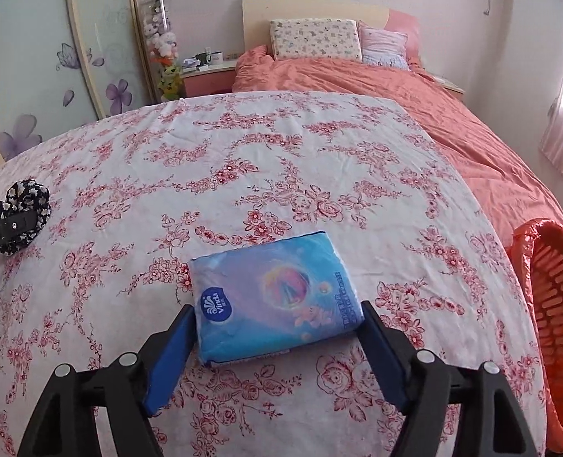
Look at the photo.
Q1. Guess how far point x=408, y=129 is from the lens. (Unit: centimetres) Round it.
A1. 26 cm.

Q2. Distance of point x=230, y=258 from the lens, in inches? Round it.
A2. 4 in.

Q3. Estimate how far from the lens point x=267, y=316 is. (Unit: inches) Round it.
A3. 4 in.

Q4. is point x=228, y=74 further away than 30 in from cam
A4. Yes.

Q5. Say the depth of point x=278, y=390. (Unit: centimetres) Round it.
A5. 9 cm.

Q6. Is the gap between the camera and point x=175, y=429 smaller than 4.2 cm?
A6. No.

